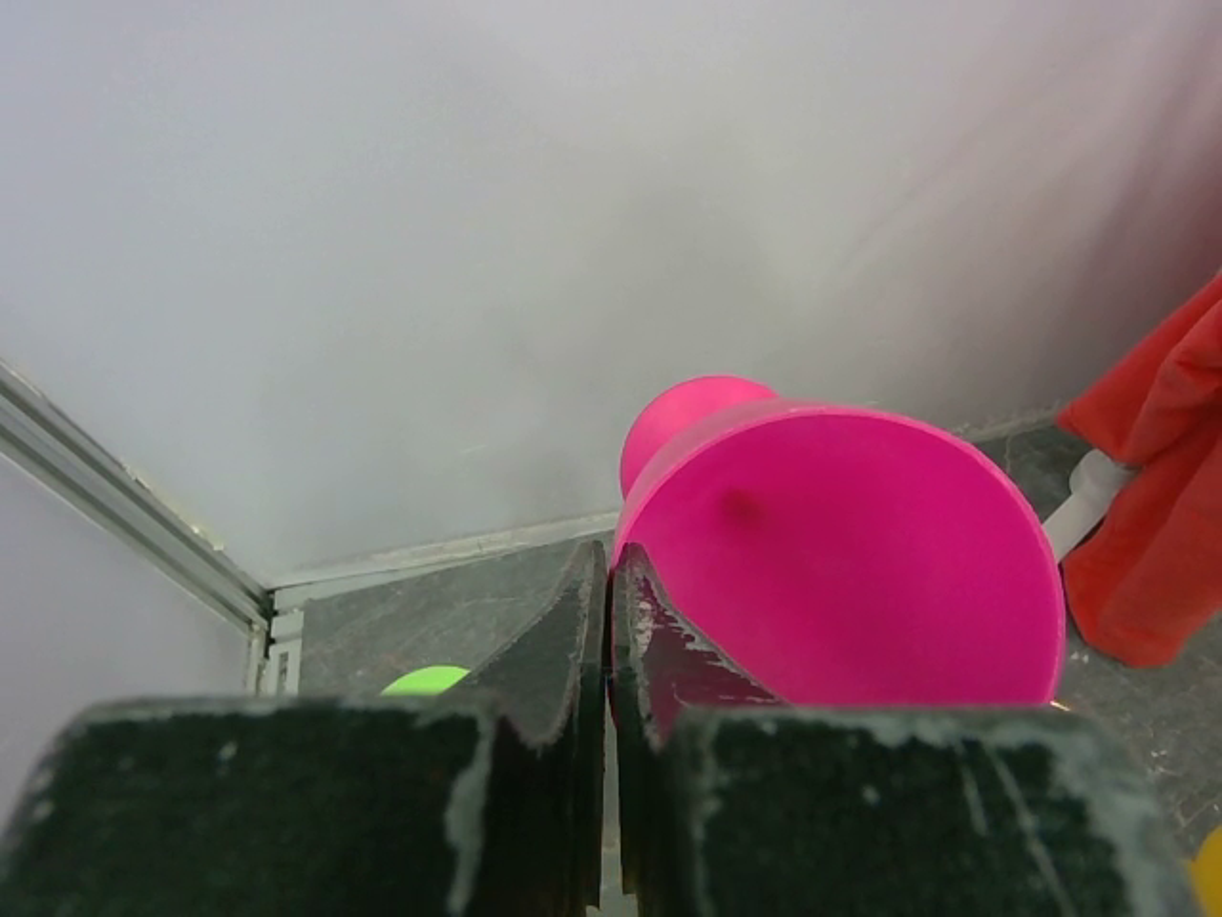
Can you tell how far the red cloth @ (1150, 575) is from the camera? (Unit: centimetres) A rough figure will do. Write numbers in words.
Forty-seven centimetres
